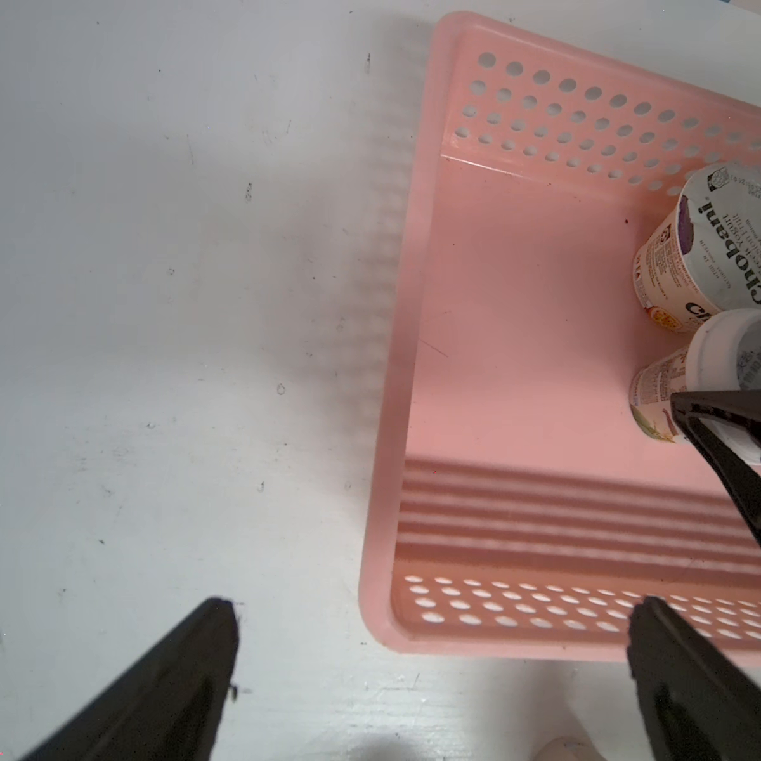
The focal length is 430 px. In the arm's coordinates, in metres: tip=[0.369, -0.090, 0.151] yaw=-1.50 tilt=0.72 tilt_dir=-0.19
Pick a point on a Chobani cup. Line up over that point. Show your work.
Chobani cup: at (730, 252)
Going straight down, the gripper lands at: (399, 564)
Error right in the picture ~ 0.185 m
Error up in the picture ~ 0.141 m
Picture right, in the arm's axes = (cos(yaw), sin(yaw)) = (cos(-1.50), sin(-1.50)) = (0.071, -0.997)
Picture up, in the arm's axes = (-sin(yaw), cos(yaw)) = (0.997, 0.071)
Move = error right * picture right + error up * picture up = 0.185 * (0.071, -0.997) + 0.141 * (0.997, 0.071) = (0.154, -0.174) m
New position = tip + move = (0.369, -0.090) + (0.154, -0.174) = (0.523, -0.264) m
Length of the move = sqrt(0.154**2 + (-0.174)**2) = 0.232 m
Lined up already (within 0.02 m)? 0.232 >= 0.02, so no
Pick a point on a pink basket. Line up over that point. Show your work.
Pink basket: at (540, 516)
Going straight down, the gripper lands at: (399, 564)
Error right in the picture ~ 0.093 m
Error up in the picture ~ 0.006 m
Picture right, in the arm's axes = (cos(yaw), sin(yaw)) = (cos(-1.50), sin(-1.50)) = (0.071, -0.997)
Picture up, in the arm's axes = (-sin(yaw), cos(yaw)) = (0.997, 0.071)
Move = error right * picture right + error up * picture up = 0.093 * (0.071, -0.997) + 0.006 * (0.997, 0.071) = (0.013, -0.092) m
New position = tip + move = (0.369, -0.090) + (0.013, -0.092) = (0.382, -0.182) m
Length of the move = sqrt(0.013**2 + (-0.092)**2) = 0.093 m
Lined up already (within 0.02 m)? 0.093 >= 0.02, so no
